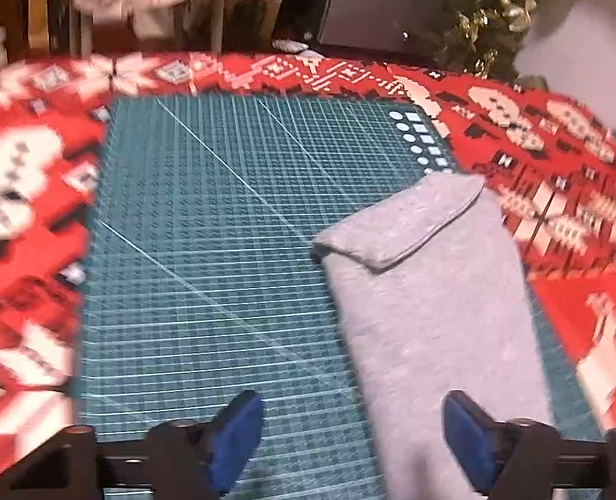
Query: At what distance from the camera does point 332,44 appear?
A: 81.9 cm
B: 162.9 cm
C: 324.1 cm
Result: B: 162.9 cm
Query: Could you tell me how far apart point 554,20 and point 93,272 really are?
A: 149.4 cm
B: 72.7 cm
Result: A: 149.4 cm
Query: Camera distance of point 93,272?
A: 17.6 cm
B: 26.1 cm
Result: B: 26.1 cm
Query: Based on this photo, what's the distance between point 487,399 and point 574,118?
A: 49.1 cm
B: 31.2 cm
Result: A: 49.1 cm
